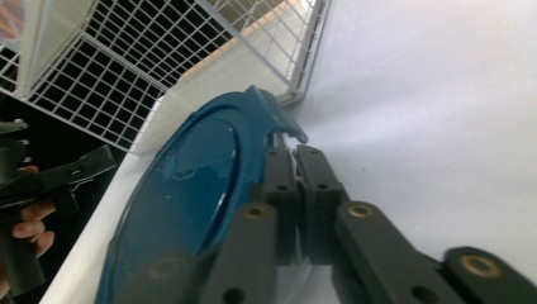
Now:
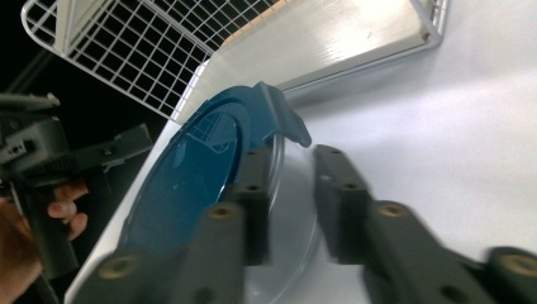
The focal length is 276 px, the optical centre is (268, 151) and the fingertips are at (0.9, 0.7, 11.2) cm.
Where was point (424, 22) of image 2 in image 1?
[290, 86]
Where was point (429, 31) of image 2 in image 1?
[294, 91]
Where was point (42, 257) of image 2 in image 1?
[8, 275]
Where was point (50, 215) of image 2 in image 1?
[14, 236]
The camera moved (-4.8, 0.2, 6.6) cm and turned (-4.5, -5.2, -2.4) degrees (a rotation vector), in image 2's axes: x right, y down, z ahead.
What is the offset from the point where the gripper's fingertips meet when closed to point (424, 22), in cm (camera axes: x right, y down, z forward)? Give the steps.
In image 1: (290, 86)
Lens distortion: small
Without the rotation = (290, 86) rotated by (4.5, 5.2, 2.4) degrees = (320, 63)
Shift in x = 320 − 424 = -104 px
Pixels from centre = 320 − 268 = 52 px
Depth = (focal length × move right − pixels from centre × move ahead) / shift = (276 × (-4.8) − 52 × 6.6) / (-104) = (-1324.8 − 343.2) / (-104) = -1668 / (-104) = 16.0 cm
Right of the camera ≈ 9.2 cm
Down from the camera ≈ -7.6 cm
Offset = (right, down, depth) − fingertips = (9.2, -7.6, 16.0) − (0.9, 0.7, 11.2) = (8.3, -8.3, 4.8) cm
If I closed now, would that point be between the fingertips? no
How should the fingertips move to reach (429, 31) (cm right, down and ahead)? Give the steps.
In image 1: (294, 91)
Lens distortion: small
Without the rotation = (294, 91) rotated by (4.5, 5.2, 2.4) degrees = (323, 69)
Shift in x = 323 − 429 = -106 px
Pixels from centre = 323 − 268 = 55 px
Depth = (focal length × move right − pixels from centre × move ahead) / shift = (276 × (-4.8) − 55 × 6.6) / (-106) = (-1324.8 − 363) / (-106) = -1687.8 / (-106) = 15.9 cm
Right of the camera ≈ 9.5 cm
Down from the camera ≈ -7.0 cm
Offset = (right, down, depth) − fingertips = (9.5, -7.0, 15.9) − (0.9, 0.7, 11.2) = (8.6, -7.7, 4.7) cm
If I closed now, would that point be between the fingertips? no
